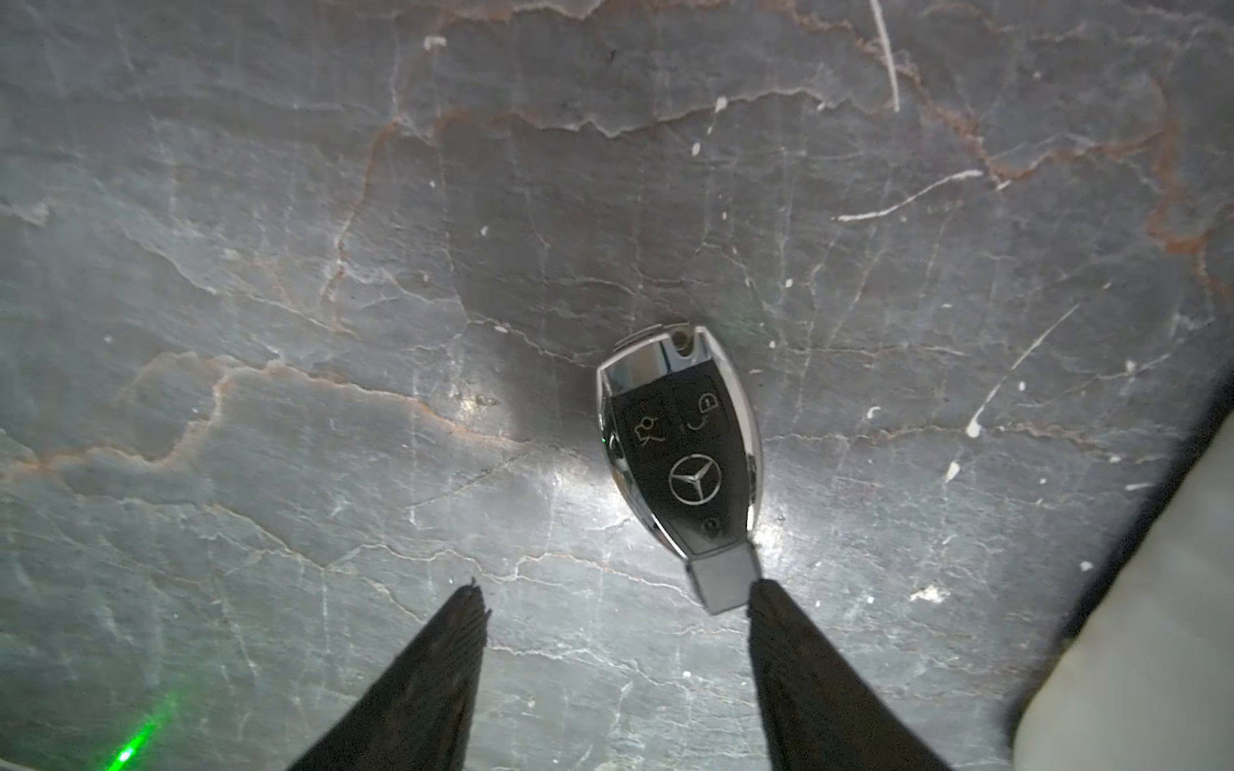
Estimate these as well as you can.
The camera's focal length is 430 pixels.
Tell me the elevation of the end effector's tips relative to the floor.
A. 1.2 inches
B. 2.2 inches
A
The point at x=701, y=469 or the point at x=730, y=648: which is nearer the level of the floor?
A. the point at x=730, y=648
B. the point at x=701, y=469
A
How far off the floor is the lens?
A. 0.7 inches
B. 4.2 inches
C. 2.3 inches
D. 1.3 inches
B
